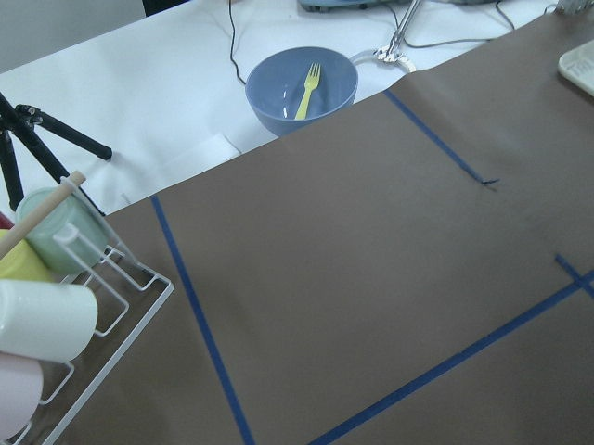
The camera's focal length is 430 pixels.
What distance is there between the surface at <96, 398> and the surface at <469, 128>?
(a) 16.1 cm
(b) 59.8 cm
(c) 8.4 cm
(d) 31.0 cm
b
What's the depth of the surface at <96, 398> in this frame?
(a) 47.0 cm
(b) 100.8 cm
a
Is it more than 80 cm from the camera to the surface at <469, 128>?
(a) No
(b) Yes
a
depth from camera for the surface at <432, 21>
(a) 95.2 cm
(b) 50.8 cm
a
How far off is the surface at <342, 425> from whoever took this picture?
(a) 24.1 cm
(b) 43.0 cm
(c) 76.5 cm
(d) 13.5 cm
b
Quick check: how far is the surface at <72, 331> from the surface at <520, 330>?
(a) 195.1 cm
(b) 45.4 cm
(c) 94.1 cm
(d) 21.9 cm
b
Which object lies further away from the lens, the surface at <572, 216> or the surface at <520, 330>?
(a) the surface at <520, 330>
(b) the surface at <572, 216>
b
